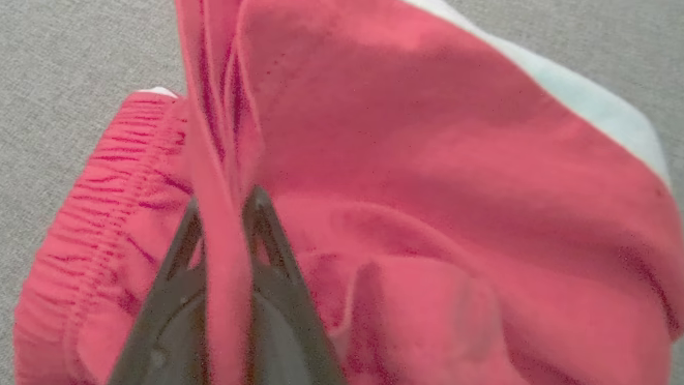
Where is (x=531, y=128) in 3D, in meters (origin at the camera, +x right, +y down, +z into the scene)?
(0.048, -0.017, 0.146)

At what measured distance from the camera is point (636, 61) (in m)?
0.218

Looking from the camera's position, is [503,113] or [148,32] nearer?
[503,113]

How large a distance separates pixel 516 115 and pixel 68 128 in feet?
0.549

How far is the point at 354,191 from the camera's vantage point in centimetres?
13.3

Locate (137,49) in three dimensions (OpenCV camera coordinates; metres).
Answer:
(-0.092, -0.065, 0.216)

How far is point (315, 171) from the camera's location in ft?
0.421

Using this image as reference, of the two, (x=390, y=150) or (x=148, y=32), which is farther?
(x=148, y=32)

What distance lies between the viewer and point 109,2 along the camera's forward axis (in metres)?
0.230

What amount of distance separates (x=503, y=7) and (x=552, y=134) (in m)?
0.106

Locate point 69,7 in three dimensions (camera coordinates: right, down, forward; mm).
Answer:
(-134, -92, 228)

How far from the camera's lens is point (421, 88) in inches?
5.28

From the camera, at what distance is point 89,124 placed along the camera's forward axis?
198 mm

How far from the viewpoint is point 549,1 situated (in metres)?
0.235

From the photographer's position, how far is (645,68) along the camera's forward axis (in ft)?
0.712

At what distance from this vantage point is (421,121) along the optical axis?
136 mm

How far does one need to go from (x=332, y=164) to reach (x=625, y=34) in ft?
0.519

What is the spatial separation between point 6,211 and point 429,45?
168 mm

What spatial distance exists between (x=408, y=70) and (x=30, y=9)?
20.7 cm

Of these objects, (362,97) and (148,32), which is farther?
(148,32)
